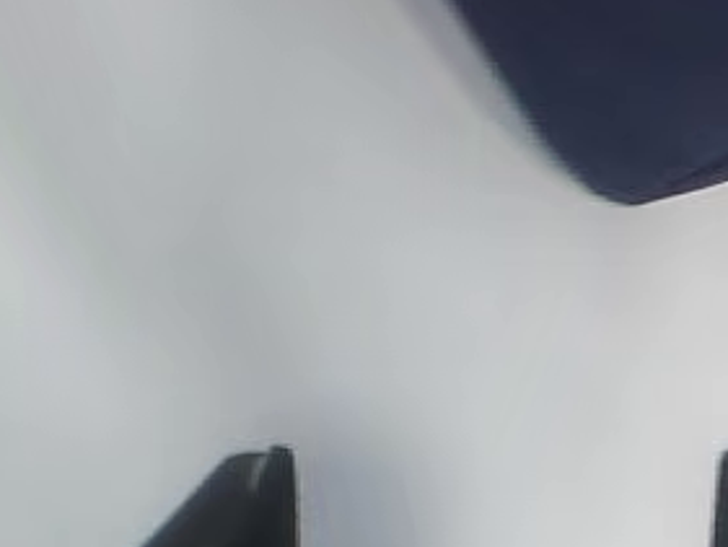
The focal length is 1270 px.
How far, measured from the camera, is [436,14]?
0.831 ft

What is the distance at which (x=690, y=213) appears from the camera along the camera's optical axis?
0.283m

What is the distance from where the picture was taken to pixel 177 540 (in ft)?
0.330

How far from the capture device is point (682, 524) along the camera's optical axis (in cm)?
27.8

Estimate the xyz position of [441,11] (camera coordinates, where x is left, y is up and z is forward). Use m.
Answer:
(-0.016, 0.053, 0.254)

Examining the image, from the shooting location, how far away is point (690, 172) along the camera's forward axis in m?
0.246

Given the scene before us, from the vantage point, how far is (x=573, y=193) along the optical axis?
26.9cm

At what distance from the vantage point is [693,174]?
0.247m

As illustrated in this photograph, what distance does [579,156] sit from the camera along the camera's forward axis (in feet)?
0.837

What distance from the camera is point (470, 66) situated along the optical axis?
25.7cm
